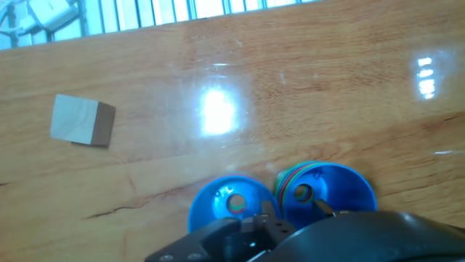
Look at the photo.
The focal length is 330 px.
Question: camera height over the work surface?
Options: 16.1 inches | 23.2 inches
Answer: 16.1 inches

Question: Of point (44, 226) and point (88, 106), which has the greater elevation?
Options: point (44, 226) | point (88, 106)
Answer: point (88, 106)

